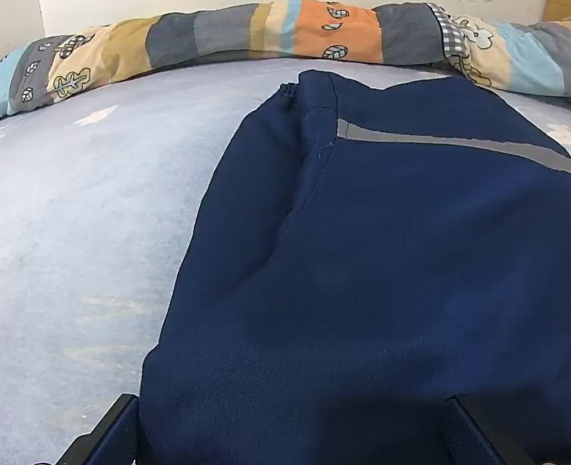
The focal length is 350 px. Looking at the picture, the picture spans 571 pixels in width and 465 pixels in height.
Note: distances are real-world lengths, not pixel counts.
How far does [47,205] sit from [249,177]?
0.213m

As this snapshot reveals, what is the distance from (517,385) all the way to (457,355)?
2.6 cm

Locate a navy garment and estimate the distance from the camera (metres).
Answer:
[382, 257], 0.127 metres

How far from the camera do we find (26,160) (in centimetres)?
37.5

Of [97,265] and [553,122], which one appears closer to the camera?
[97,265]

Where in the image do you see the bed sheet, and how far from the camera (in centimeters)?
(16,257), 20.4 centimeters

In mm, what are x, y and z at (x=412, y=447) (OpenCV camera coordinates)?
(38, 63, 84)

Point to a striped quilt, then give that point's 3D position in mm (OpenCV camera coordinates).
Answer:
(241, 30), at (-90, -413, 613)

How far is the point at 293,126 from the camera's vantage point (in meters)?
0.218

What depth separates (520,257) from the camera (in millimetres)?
128

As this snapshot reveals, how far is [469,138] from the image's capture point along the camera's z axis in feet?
0.660

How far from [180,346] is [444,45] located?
70.2cm

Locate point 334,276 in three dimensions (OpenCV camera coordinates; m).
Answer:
(0.017, 0.015, 0.120)

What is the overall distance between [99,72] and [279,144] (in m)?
0.699

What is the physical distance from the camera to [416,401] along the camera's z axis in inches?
3.55

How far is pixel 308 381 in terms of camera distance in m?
0.091

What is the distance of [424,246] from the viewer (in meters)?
0.131

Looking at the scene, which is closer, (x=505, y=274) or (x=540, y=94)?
(x=505, y=274)

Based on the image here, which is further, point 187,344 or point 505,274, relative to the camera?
point 505,274

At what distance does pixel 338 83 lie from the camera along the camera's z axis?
260 millimetres
